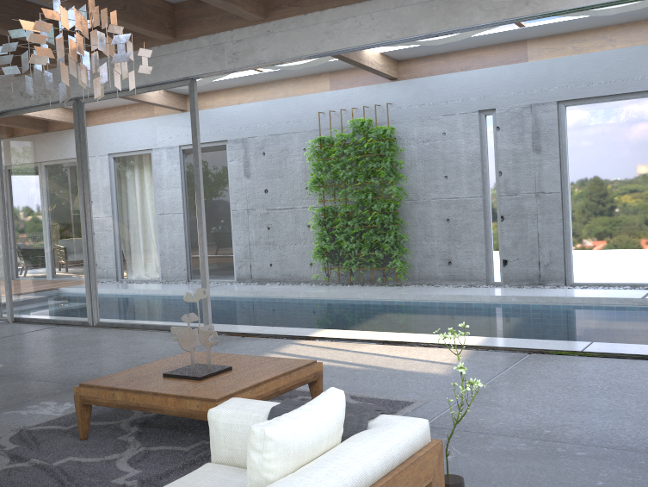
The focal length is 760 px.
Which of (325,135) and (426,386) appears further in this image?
(325,135)

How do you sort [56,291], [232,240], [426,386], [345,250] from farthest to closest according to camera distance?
[232,240] → [345,250] → [56,291] → [426,386]

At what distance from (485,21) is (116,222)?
4852mm

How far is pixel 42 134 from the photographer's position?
947 centimetres

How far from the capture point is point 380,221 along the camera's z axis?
11.5m

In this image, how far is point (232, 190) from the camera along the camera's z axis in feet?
43.2

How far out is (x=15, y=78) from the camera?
941cm

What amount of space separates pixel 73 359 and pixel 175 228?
192 centimetres

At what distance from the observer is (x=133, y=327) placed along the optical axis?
8.86 meters

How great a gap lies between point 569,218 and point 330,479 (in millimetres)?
8647

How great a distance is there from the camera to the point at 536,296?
9.56 metres

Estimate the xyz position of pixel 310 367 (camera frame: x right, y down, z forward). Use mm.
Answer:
(-85, 766, 4727)

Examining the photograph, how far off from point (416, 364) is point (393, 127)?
5808mm

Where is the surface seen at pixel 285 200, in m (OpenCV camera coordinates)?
(-0.64, -0.71, 12.62)

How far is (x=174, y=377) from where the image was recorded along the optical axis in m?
4.55

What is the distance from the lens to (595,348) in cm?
639

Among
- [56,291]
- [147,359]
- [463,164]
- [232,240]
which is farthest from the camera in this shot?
[232,240]

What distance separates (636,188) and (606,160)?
52 centimetres

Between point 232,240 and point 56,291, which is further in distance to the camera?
point 232,240

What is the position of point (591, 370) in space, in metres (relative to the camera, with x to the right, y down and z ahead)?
(1.97, 0.93, 5.65)

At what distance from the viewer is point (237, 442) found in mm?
3140

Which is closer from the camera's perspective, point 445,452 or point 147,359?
point 445,452

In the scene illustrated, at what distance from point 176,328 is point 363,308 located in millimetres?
5357
